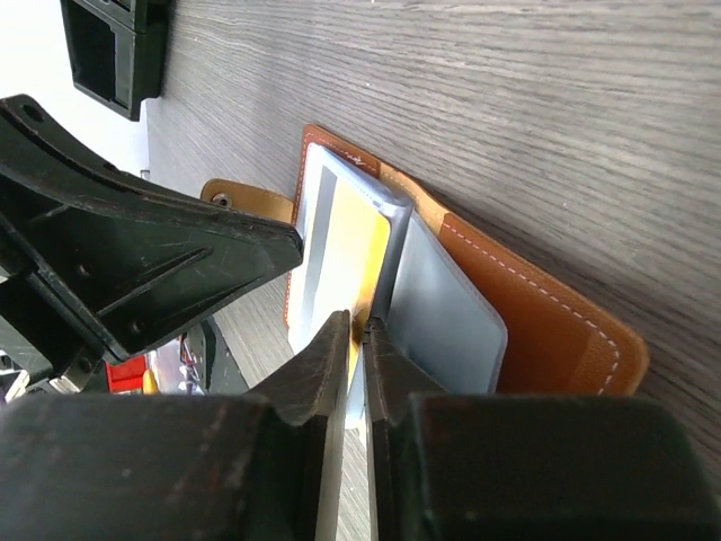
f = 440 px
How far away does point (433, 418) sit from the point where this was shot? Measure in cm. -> 3 cm.
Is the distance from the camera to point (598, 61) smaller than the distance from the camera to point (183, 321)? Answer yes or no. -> Yes.
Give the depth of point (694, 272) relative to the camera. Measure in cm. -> 8 cm.
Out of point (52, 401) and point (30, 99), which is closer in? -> Point (52, 401).
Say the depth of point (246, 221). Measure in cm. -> 18 cm.
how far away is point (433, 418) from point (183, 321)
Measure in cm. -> 16 cm.
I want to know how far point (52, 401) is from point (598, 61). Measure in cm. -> 10 cm.
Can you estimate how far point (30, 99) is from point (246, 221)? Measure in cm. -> 9 cm.
